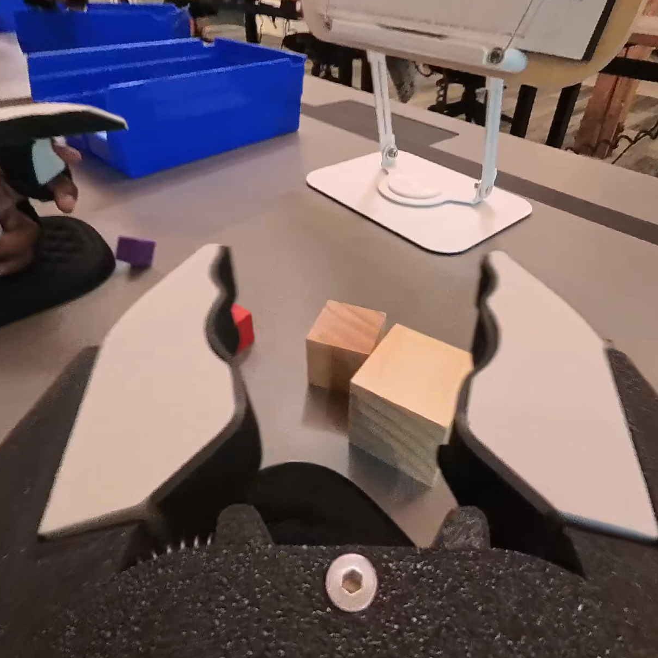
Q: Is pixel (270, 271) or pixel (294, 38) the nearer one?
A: pixel (270, 271)
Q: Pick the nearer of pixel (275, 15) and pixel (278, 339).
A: pixel (278, 339)
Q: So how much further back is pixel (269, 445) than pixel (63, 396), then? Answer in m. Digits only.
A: 0.168
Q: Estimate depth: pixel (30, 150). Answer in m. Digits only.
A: 0.291
